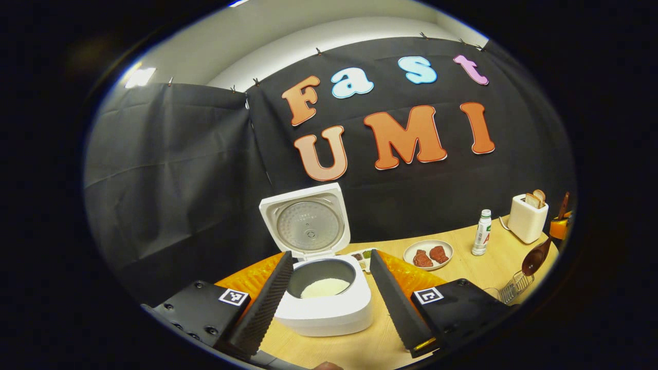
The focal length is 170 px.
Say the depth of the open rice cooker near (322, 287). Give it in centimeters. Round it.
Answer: About 45 centimeters
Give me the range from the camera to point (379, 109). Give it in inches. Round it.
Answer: About 27 inches
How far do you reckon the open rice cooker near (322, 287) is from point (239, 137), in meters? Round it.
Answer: About 1.05 meters
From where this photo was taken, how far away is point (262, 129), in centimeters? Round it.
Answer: About 101 centimeters
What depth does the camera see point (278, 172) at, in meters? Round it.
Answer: About 1.06 meters
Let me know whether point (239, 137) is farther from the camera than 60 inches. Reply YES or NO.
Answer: NO
